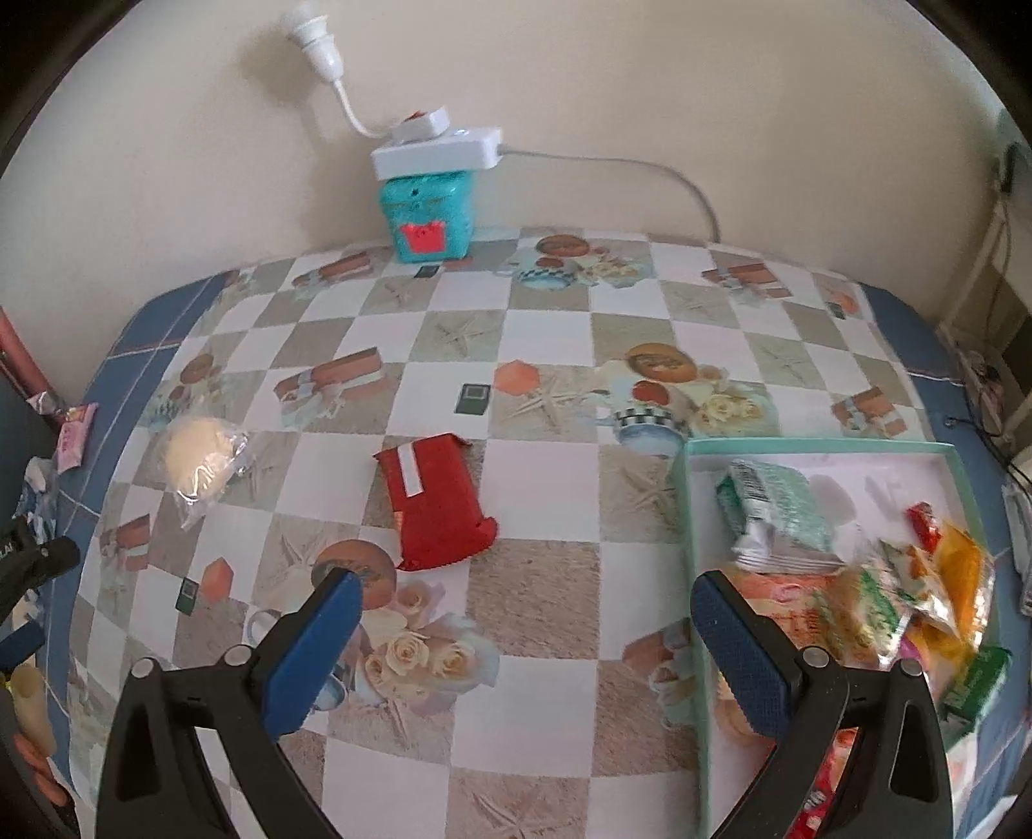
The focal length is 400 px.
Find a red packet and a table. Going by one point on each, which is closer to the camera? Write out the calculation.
Red packet: at (436, 510), depth: about 18.8 cm
Table: at (549, 697), depth: about 16.3 cm
Compare the depths: 16.3 < 18.8
Closer: table
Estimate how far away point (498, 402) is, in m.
0.25
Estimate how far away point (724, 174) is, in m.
0.30
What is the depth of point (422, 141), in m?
0.26
